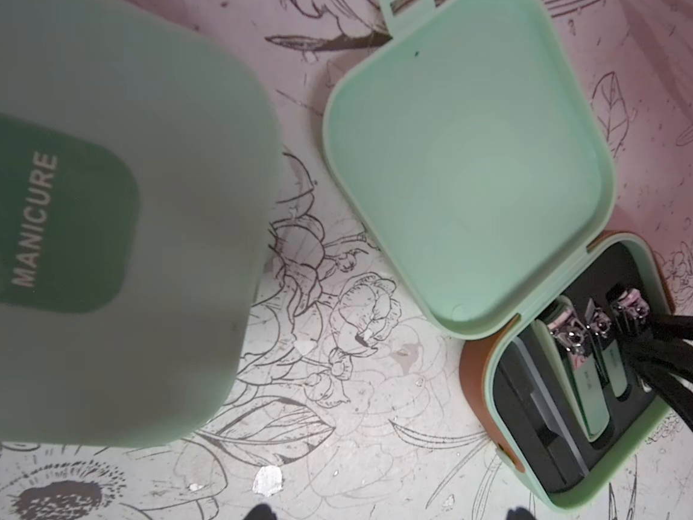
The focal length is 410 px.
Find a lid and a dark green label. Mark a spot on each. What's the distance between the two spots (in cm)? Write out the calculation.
Lid: pixel (471, 165), depth ≈ 16.8 cm
Dark green label: pixel (29, 210), depth ≈ 9.6 cm
Gap across the image ≈ 12.3 cm
Depth gap = 16.8 - 9.6 = 7.2 cm
Straight-line distance = sqrt(gap across the image^2 + depth gap^2) = sqrt(12.3^2 + 7.2^2) = 14.3 cm
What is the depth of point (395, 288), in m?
0.166
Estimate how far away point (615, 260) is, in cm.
19.1
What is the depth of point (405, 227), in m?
0.162
